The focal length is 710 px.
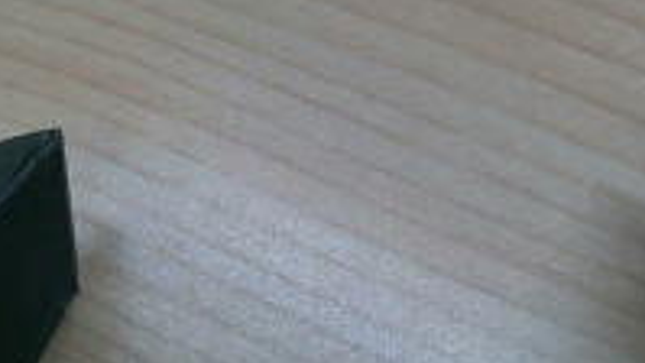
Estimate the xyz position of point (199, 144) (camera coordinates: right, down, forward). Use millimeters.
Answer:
(-20, -6, 114)

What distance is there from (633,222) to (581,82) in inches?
0.97

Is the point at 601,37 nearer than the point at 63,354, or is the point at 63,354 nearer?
the point at 63,354

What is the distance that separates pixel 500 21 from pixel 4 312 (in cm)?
9.2

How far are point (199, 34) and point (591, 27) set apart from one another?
69mm

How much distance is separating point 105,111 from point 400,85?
4.9 cm

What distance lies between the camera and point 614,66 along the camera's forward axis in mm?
120

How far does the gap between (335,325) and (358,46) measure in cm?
4.7

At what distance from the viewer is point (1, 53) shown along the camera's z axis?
0.391 feet

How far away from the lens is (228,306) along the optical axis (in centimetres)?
10.5

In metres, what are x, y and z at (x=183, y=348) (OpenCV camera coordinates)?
(-0.020, 0.024, 0.103)

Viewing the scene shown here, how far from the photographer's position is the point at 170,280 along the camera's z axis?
106mm

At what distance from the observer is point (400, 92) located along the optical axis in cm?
11.8

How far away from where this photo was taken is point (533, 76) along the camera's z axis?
119mm

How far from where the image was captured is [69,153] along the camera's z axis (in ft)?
0.370

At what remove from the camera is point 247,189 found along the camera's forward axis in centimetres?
11.1

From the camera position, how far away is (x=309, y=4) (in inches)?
4.87

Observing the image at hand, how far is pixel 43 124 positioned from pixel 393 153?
57 mm

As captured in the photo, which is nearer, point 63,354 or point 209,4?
point 63,354

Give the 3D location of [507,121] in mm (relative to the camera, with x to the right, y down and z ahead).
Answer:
(30, -10, 116)
